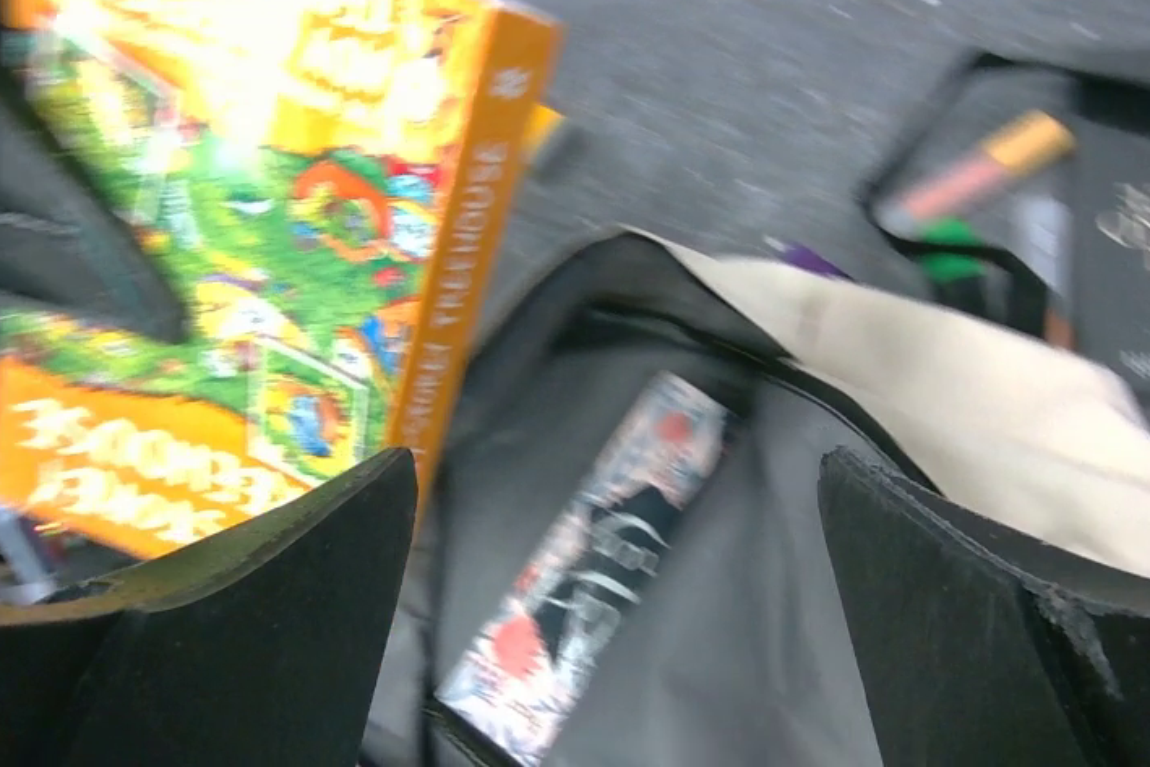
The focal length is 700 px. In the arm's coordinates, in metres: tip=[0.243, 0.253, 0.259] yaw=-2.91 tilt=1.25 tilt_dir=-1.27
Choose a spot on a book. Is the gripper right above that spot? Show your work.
Book: pixel (291, 125)
Spot straight below the gripper: (702, 552)
Gap right in the image: about -0.071 m
Gap up in the image: about 0.075 m
Image right, in the arm's axes = (cos(yaw), sin(yaw)) = (cos(-2.91), sin(-2.91)) = (-0.973, -0.230)
Image up, in the arm's axes = (-sin(yaw), cos(yaw)) = (0.230, -0.973)
Move = gap right * image right + gap up * image up = -0.071 * (-0.973, -0.230) + 0.075 * (0.230, -0.973) = (0.086, -0.057) m
New position = tip + move = (0.243, 0.253) + (0.086, -0.057) = (0.329, 0.196) m
Distance to move = sqrt(0.086^2 + (-0.057)^2) = 0.103 m
Lined up (within 0.02 m)? 0.103 >= 0.02, so no
